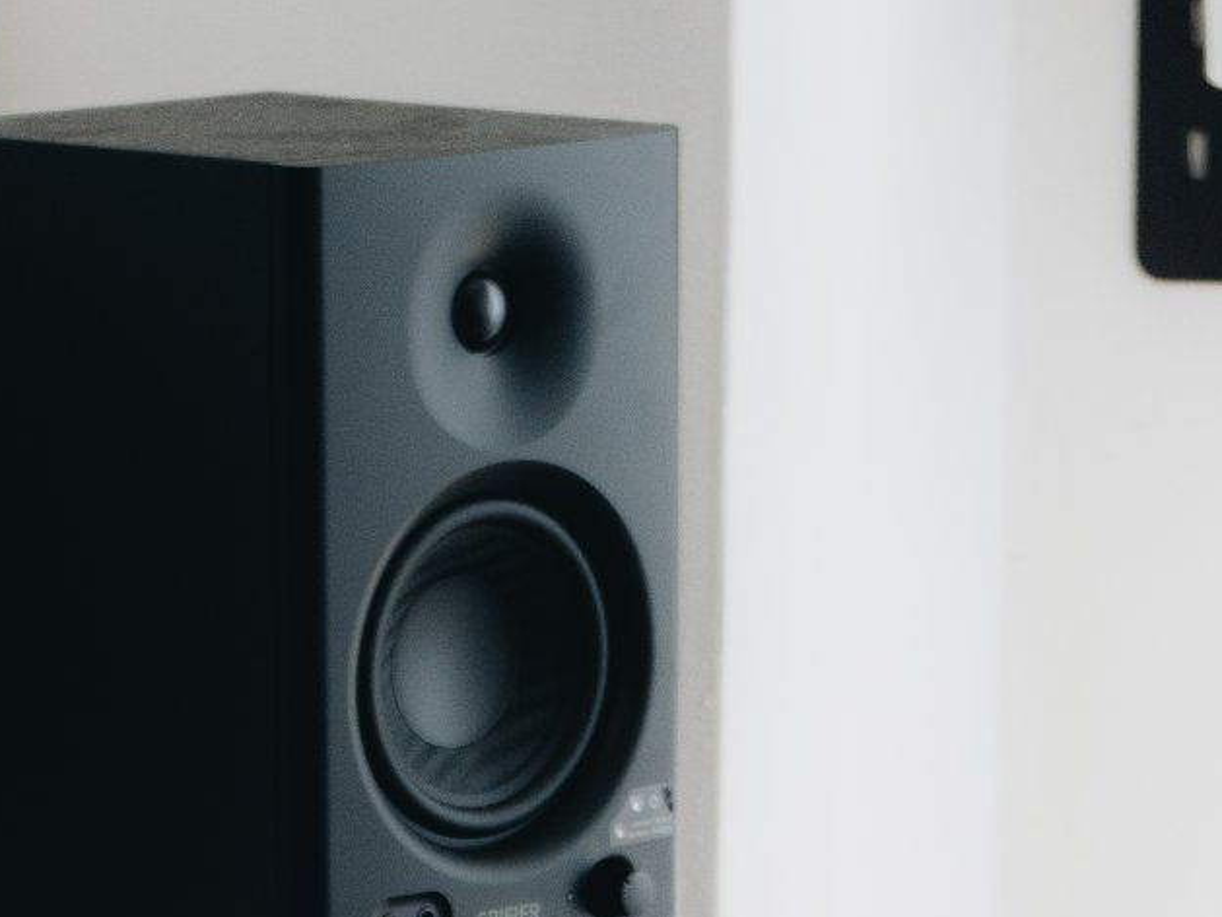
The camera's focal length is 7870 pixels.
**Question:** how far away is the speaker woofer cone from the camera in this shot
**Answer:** 213 centimeters

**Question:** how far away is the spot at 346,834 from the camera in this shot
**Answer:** 207 centimeters

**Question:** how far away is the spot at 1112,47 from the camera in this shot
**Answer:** 260 centimeters

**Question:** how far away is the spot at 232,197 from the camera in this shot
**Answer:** 202 centimeters

